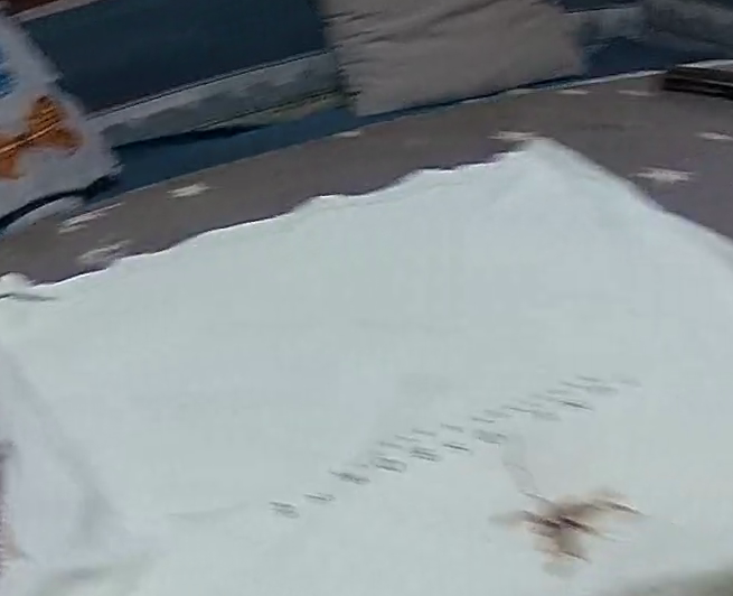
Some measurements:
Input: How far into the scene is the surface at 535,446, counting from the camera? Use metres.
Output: 0.29
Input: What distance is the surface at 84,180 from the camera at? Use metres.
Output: 1.56
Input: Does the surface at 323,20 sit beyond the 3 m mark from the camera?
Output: no
